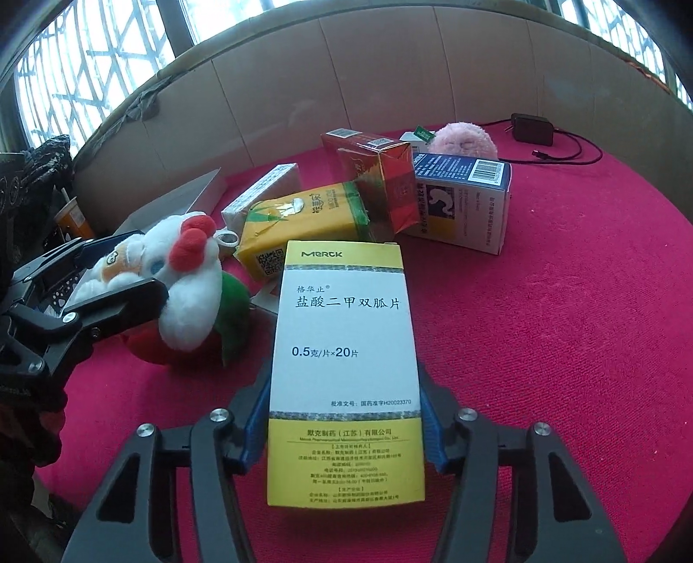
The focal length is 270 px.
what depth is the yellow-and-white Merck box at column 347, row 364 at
9.8 centimeters

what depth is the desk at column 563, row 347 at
10.7 centimeters

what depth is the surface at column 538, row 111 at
33.8 centimeters

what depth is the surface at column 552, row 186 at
20.5 centimeters

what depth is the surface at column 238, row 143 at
42.8 centimeters

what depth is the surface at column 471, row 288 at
15.2 centimeters

